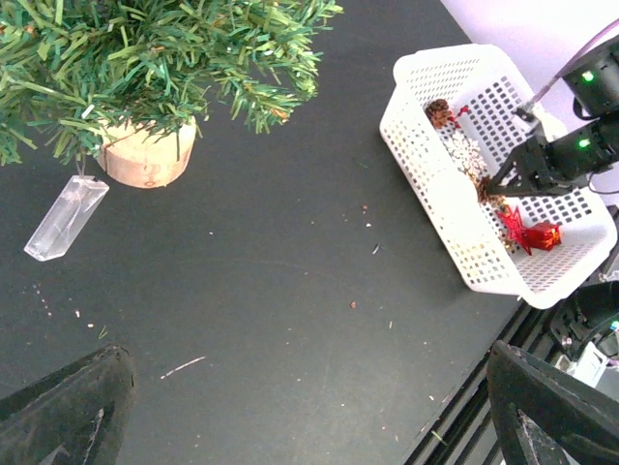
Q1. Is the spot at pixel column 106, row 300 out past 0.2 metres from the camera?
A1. Yes.

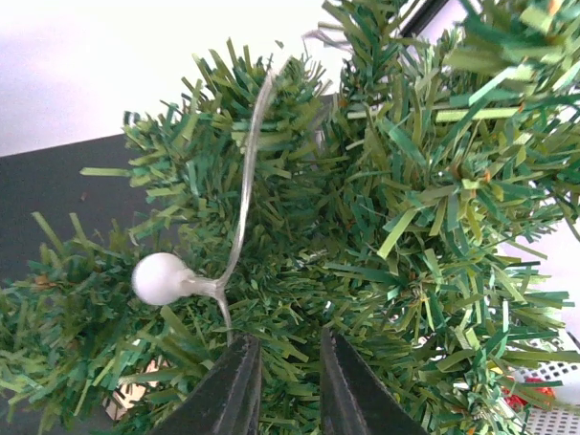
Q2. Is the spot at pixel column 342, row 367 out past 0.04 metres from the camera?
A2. Yes.

